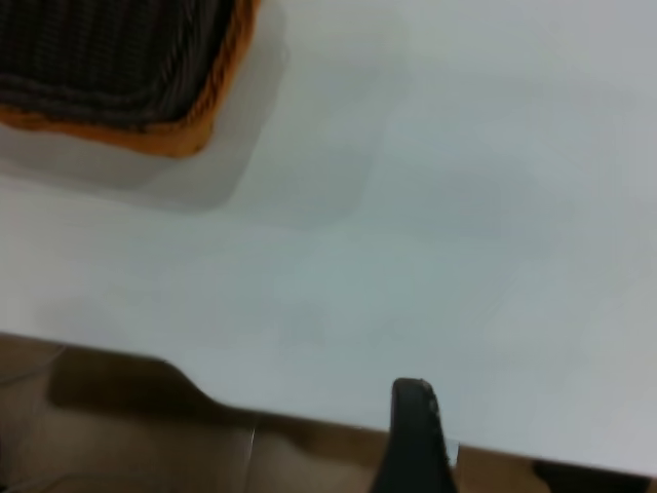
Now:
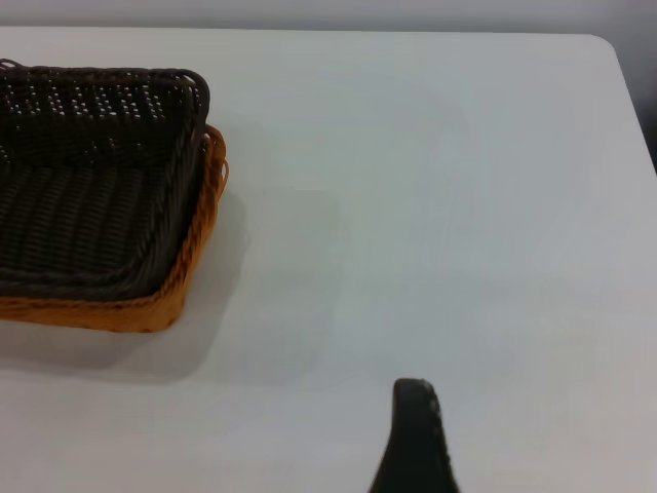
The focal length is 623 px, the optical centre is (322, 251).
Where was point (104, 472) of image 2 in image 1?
[130, 299]
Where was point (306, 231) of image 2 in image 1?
[353, 54]
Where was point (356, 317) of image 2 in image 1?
[401, 160]
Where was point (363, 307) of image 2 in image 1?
[410, 149]
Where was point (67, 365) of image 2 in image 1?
[89, 185]
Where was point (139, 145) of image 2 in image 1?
out of view
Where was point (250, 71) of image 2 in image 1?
out of view
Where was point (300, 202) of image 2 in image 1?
[348, 17]
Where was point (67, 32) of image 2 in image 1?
out of view
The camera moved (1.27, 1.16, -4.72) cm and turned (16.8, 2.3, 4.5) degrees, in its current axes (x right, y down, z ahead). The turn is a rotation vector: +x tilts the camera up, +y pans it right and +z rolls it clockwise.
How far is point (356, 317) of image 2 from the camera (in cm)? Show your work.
Match in image 1: (401, 160)
Lens distortion: small
Without the rotation = (401, 160) rotated by (-16.8, -2.3, -4.5) degrees = (375, 339)
Parallax in y = 339 - 317 = 22 px
Pixels from centre = 339 - 251 = 88 px
Depth = (focal length * move down - pixels from centre * move ahead) / parallax = (623 * 1.16 - 88 * (-4.72)) / 22 = (722.68 - (-415.36)) / 22 = 1138.04 / 22 = 51.7 cm
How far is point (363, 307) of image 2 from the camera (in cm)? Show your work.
Match in image 1: (410, 149)
Lens distortion: small
Without the rotation = (410, 149) rotated by (-16.8, -2.3, -4.5) degrees = (383, 327)
Parallax in x = 383 - 363 = 20 px
Pixels from centre = 383 - 322 = 61 px
Depth = (focal length * move right - pixels from centre * move ahead) / parallax = (623 * 1.27 - 61 * (-4.72)) / 20 = (791.21 - (-287.92)) / 20 = 1079.13 / 20 = 54.0 cm
